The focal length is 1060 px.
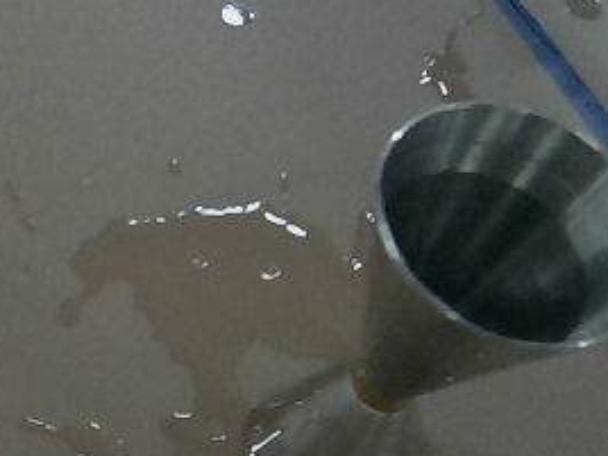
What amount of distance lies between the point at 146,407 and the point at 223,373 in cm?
2.7

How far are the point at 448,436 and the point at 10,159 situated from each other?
17.9 cm

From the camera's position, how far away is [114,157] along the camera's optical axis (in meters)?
0.373

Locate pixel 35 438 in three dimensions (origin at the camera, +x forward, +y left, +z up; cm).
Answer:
(32.0, 8.4, -6.6)

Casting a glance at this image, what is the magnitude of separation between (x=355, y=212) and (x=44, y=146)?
4.49 inches

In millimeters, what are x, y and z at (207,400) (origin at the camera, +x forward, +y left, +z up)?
(327, 30, -54)

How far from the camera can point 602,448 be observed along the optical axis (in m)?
0.327

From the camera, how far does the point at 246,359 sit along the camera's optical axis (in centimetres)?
33.4

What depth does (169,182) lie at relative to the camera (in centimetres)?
36.8

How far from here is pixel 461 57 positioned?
1.257 ft

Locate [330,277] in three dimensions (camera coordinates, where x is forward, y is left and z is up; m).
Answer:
(0.348, -0.008, -0.016)

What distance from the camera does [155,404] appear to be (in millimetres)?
326

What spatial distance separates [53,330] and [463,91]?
0.530 feet

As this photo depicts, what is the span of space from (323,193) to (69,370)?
0.342 feet

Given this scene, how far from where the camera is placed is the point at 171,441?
32.1 centimetres

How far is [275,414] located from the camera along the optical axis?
0.318 m

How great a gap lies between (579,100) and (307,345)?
0.411 feet

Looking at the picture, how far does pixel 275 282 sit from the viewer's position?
0.348m
